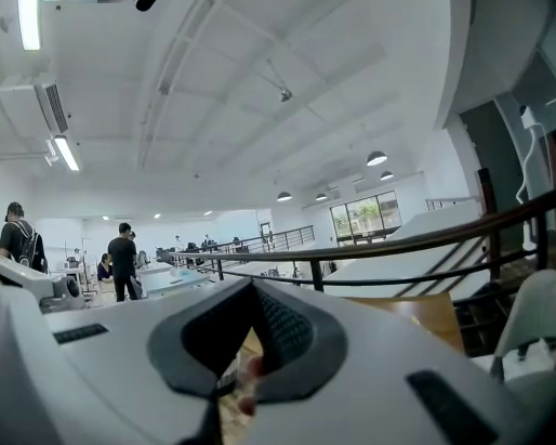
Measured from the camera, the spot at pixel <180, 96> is 189 cm away.
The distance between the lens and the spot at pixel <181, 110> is 220 cm.
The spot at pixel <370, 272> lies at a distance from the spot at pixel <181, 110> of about 398 cm.
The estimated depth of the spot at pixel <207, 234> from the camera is 671 cm.
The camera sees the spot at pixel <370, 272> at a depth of 212 cm.
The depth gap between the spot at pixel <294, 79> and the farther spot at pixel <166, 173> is 148 cm.
